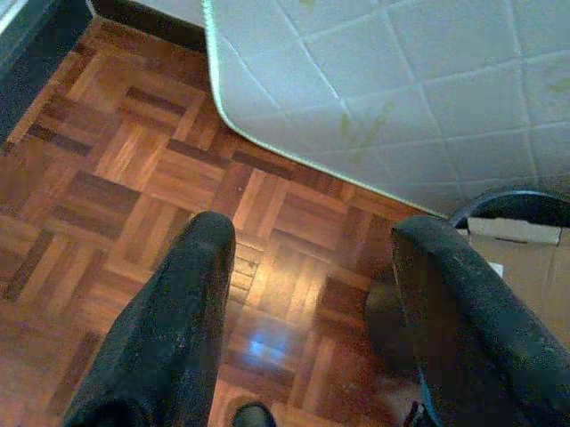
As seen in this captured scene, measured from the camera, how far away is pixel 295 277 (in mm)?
650

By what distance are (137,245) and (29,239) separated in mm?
173

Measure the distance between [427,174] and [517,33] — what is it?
28.1 centimetres

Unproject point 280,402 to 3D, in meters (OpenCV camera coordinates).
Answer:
(-0.012, 0.312, 0.586)

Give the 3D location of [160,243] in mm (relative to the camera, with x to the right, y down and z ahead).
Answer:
(-223, 56, 631)

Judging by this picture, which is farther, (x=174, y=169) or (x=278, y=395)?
(x=174, y=169)

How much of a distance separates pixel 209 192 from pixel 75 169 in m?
0.243

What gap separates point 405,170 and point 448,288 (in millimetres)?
566

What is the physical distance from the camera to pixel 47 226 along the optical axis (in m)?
0.611

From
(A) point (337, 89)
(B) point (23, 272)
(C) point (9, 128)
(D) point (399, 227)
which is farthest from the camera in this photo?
(C) point (9, 128)

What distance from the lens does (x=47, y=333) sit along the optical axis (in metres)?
0.561

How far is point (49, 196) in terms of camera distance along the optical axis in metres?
0.627

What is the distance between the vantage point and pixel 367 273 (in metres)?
0.667

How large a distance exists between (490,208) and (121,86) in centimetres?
67.9

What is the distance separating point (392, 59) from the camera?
405 mm

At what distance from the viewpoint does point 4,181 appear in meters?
0.622

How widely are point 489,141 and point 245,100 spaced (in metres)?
0.362

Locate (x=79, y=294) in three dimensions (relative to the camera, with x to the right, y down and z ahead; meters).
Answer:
(-0.340, 0.136, 0.586)

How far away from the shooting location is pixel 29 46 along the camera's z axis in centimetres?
63.5

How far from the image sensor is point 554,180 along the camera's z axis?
50.2cm

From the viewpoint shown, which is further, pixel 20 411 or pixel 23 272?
pixel 23 272

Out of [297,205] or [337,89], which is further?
[297,205]

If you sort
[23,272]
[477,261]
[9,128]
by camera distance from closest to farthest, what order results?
[477,261], [23,272], [9,128]
